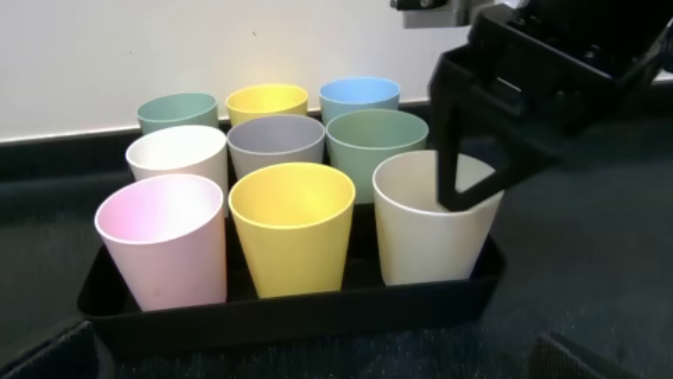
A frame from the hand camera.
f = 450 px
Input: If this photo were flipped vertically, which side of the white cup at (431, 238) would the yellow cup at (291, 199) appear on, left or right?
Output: Left
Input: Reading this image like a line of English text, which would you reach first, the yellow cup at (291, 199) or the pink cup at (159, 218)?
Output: The pink cup
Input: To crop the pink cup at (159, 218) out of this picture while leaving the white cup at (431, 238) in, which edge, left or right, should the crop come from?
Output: Left
